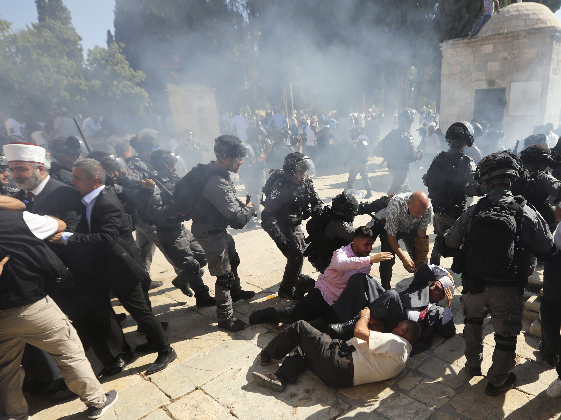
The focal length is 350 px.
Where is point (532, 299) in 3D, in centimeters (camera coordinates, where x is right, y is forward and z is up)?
(243, 354, -87)

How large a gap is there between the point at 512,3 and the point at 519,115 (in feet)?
41.7

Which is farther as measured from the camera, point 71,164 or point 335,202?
point 71,164

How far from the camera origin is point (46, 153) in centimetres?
486

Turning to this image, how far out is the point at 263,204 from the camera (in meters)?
4.20

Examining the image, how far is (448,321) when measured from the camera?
3.33 metres

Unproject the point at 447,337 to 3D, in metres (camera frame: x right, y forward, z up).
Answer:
(1.52, 3.32, -1.17)

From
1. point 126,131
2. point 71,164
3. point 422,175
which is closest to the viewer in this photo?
point 71,164

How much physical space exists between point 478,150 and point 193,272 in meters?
5.66

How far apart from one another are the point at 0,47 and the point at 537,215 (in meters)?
21.9

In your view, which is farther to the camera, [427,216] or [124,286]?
[427,216]

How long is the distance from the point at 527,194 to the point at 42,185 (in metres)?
4.47

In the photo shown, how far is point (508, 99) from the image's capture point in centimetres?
1173

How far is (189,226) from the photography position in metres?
7.65

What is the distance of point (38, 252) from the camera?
225 centimetres

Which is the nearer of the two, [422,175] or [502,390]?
[502,390]

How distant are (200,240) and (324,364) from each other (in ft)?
5.45

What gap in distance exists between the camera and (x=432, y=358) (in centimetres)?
305

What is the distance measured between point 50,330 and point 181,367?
116cm

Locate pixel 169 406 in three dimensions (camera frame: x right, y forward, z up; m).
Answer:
(-0.83, 2.60, -1.47)

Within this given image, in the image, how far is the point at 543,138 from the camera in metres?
6.03

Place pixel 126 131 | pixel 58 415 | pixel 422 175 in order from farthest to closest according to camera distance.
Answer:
pixel 126 131 → pixel 422 175 → pixel 58 415

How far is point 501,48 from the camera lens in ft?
37.5
